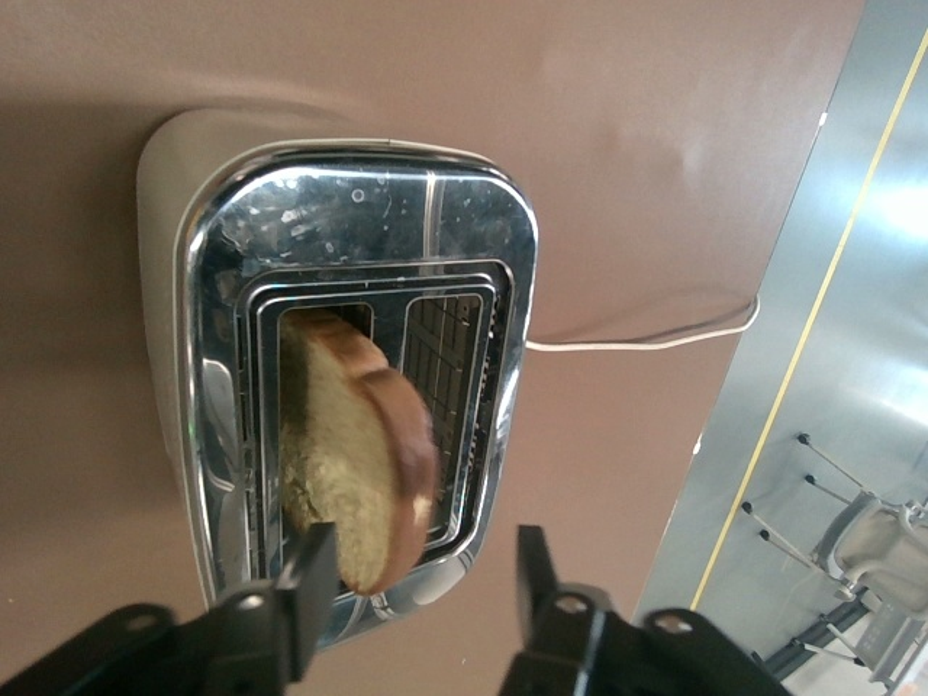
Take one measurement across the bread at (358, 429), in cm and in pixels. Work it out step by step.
True span ~ 10.8 cm
Endpoints: (358, 331), (358, 593)
Span in pixels = 593 - 331 = 262 px
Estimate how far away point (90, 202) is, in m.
0.31
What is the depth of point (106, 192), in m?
0.31
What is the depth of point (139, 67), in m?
0.29
